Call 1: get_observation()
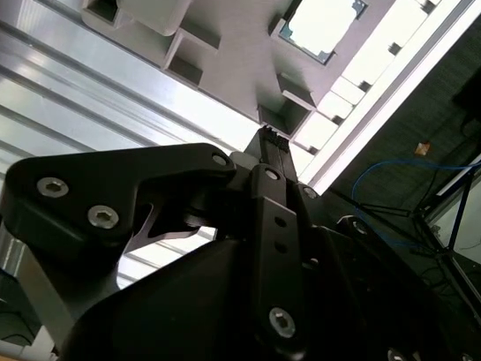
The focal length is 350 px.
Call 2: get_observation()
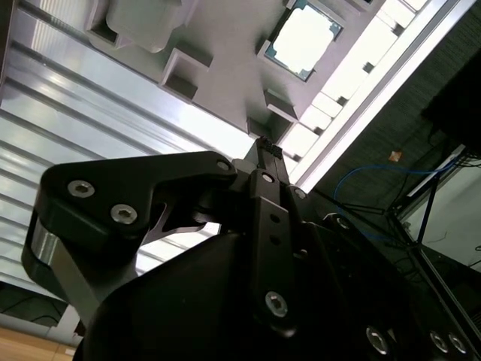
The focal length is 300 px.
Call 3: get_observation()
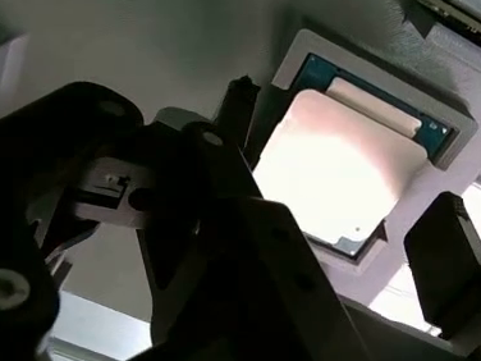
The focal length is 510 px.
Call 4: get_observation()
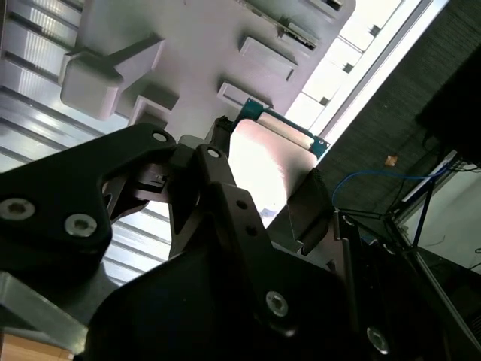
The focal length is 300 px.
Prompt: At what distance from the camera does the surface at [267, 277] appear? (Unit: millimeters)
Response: Around 68 millimetres.

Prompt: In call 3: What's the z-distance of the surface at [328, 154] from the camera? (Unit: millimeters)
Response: Around 143 millimetres.

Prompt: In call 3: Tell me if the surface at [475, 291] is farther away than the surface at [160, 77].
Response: No.

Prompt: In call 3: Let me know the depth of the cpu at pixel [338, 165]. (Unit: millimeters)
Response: Around 145 millimetres.

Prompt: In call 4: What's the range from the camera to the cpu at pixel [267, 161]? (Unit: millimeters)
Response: Around 145 millimetres.

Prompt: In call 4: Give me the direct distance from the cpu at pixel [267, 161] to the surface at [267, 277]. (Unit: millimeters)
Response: Around 83 millimetres.

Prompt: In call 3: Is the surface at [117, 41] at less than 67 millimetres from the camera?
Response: No.

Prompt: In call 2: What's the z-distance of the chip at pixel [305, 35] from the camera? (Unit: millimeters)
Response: Around 258 millimetres.

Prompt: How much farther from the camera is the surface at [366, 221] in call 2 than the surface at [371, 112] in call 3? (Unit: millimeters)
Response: 1215 millimetres.

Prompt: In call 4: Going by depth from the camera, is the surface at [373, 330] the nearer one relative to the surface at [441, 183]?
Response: Yes.

